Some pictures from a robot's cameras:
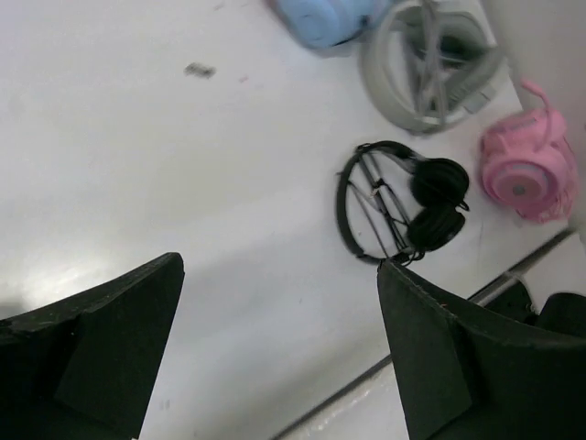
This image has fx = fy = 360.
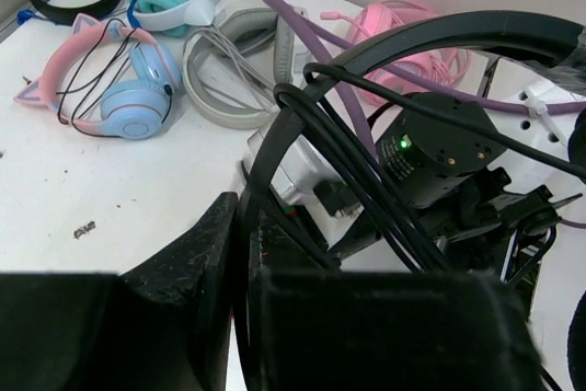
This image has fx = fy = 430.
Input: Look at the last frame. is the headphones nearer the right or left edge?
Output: Left.
